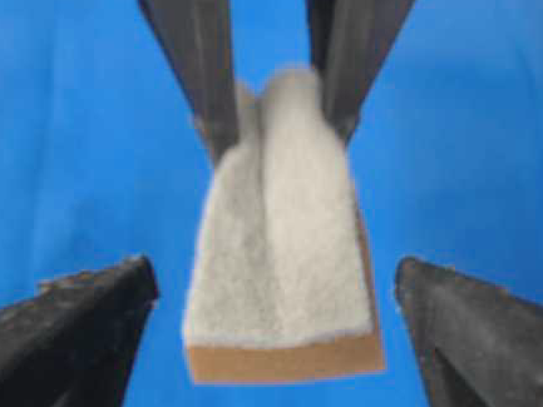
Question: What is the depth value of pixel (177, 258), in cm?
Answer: 41.0 cm, roughly.

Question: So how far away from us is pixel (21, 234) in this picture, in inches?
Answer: The camera is 16.4 in from pixel (21, 234).

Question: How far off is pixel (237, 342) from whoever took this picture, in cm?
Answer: Approximately 22.6 cm.

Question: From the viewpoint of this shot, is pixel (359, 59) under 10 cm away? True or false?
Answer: false

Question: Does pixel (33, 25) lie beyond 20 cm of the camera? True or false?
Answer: true

